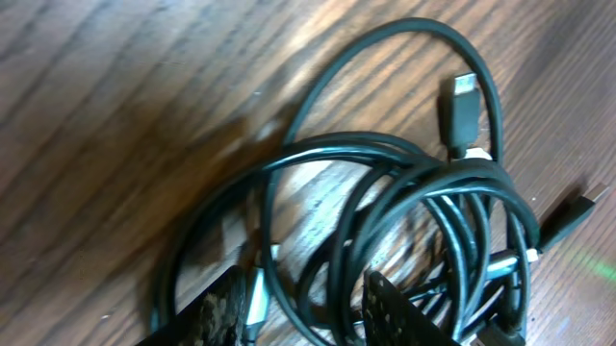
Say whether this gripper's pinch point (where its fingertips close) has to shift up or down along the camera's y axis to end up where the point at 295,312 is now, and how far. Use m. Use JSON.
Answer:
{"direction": "down", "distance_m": 0.017}

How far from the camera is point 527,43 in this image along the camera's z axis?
129 millimetres

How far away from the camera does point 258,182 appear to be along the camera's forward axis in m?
0.100

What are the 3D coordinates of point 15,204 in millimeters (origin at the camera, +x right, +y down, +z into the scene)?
(-75, 8, 79)

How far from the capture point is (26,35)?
71mm

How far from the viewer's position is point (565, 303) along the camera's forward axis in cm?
20.5

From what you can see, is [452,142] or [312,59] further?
[452,142]

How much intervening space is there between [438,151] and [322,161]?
5.2 cm

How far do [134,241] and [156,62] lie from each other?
5.2 cm

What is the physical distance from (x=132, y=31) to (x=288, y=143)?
0.169 feet

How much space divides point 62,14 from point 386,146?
0.095 meters

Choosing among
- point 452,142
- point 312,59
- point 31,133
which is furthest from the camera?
point 452,142

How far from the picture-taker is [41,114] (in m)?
0.076

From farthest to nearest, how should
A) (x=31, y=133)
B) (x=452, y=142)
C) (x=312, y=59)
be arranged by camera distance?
(x=452, y=142), (x=312, y=59), (x=31, y=133)

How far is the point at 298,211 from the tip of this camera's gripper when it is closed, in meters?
0.025

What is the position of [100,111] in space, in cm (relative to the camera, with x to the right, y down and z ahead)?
(-5.4, -1.6, 8.0)

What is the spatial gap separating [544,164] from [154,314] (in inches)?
7.26

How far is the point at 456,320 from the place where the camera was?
121mm

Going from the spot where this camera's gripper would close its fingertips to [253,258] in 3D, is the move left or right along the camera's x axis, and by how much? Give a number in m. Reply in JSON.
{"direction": "left", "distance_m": 0.018}

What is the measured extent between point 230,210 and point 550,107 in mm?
152

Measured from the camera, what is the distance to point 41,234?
8.3 centimetres

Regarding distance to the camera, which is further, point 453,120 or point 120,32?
point 453,120

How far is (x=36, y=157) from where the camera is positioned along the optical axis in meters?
0.078

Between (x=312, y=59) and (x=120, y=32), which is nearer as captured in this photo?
(x=120, y=32)

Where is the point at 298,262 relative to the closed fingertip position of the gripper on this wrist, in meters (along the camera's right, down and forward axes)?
(-0.003, 0.000, 0.021)

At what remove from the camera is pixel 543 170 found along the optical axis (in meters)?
0.157

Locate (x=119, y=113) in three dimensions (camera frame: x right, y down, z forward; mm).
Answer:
(-50, -16, 82)
